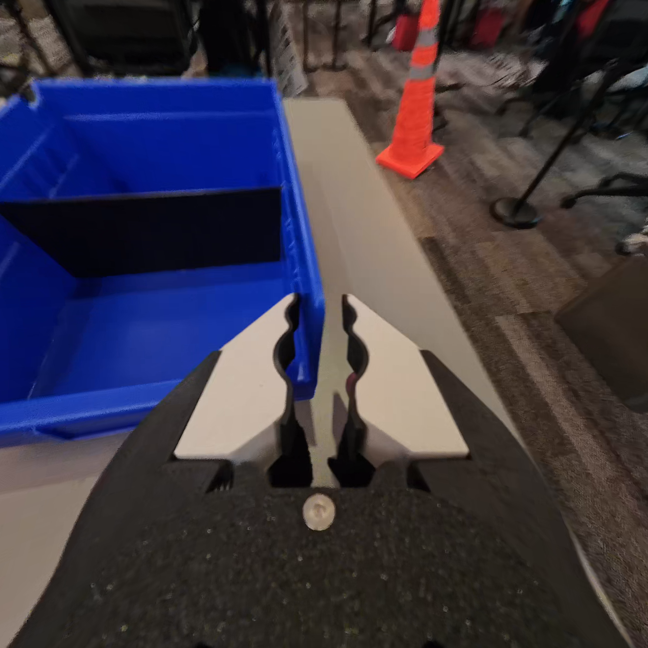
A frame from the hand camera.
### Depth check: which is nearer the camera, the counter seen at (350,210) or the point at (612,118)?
The counter seen at (350,210)

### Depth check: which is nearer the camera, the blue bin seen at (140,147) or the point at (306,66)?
The blue bin seen at (140,147)

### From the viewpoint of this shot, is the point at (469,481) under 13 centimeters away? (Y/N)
Y

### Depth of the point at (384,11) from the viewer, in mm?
3682 millimeters

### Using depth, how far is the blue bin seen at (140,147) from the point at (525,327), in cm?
126.7 centimeters

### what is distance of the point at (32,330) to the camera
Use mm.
198 millimeters

